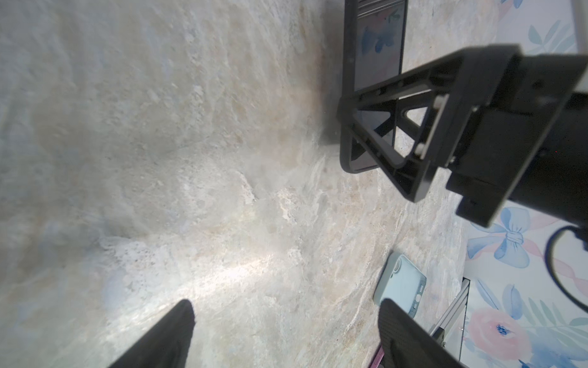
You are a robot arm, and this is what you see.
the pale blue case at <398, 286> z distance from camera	13.1 in
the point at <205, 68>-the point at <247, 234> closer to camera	The point at <205, 68>
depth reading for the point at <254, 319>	6.7 in
